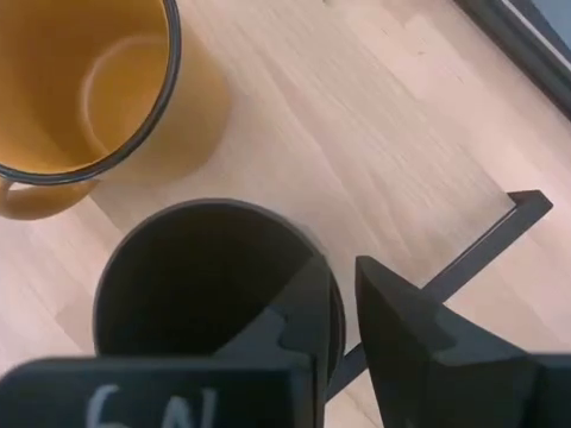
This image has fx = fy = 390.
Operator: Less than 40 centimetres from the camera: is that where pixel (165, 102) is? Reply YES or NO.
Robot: YES.
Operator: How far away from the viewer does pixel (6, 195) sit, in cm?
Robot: Roughly 18.6 centimetres.
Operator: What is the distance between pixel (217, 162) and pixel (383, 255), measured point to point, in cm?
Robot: Straight line: 12.0 centimetres.
